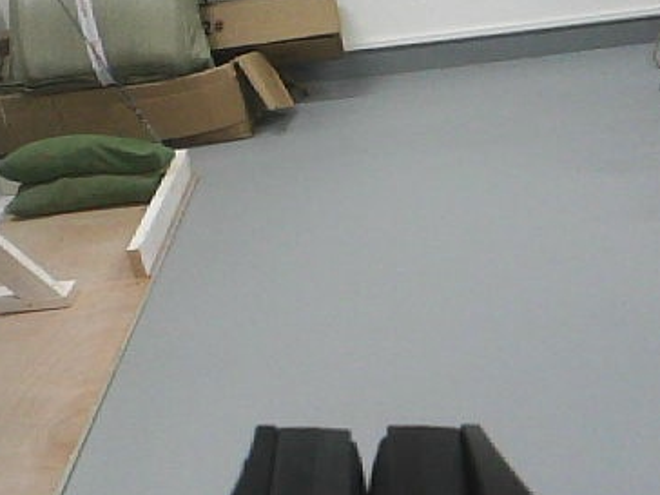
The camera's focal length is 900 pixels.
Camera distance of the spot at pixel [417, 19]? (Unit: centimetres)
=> roughly 335.0cm
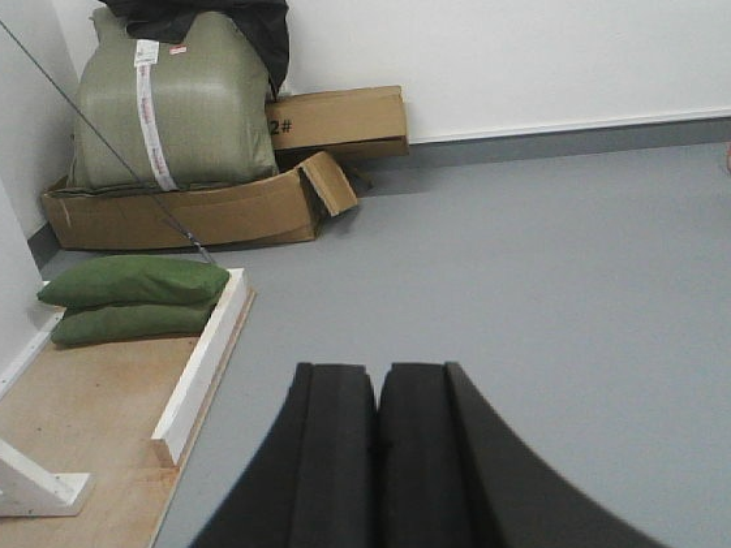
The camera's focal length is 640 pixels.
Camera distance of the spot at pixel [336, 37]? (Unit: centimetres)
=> roughly 232.8cm
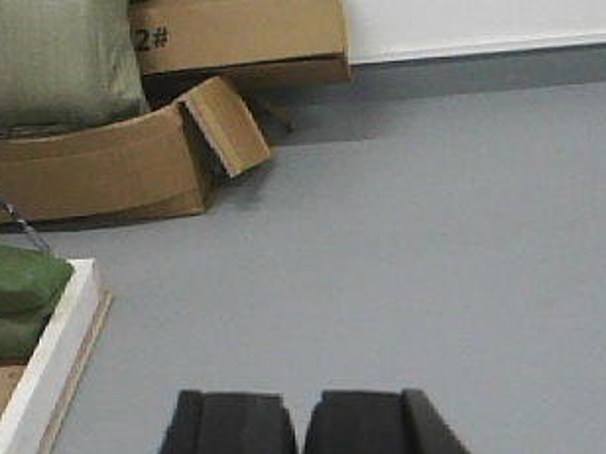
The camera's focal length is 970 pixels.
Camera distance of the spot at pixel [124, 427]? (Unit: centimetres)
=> roughly 151.9cm
